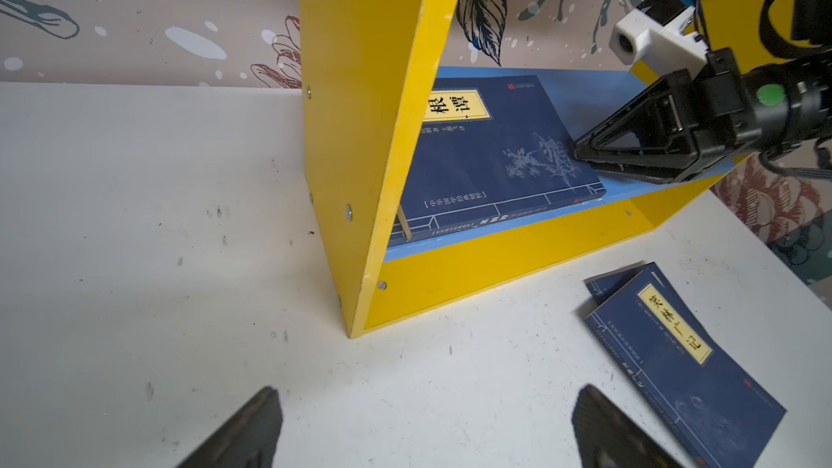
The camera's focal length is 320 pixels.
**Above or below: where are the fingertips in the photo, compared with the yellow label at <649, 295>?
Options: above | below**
below

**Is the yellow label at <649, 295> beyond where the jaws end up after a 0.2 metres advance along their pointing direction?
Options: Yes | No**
Yes

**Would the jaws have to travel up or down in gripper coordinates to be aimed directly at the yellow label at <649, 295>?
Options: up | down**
down

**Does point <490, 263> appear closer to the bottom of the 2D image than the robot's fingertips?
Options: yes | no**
no

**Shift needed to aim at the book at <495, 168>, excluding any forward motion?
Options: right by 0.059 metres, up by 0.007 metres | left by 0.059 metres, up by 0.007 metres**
right by 0.059 metres, up by 0.007 metres

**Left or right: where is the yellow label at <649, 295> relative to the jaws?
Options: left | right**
right

